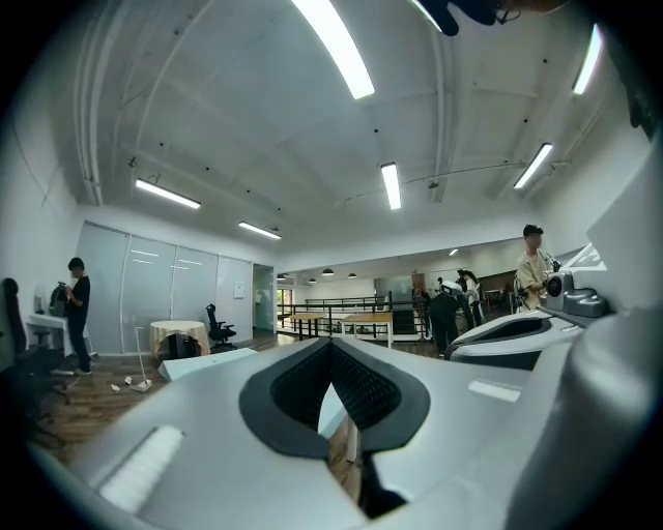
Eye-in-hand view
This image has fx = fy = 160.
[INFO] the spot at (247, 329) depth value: 401.1 centimetres
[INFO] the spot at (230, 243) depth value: 397.1 centimetres
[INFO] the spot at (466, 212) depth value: 310.4 centimetres
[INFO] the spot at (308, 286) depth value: 616.1 centimetres
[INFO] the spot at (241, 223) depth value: 309.1 centimetres
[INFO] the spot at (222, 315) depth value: 343.2 centimetres
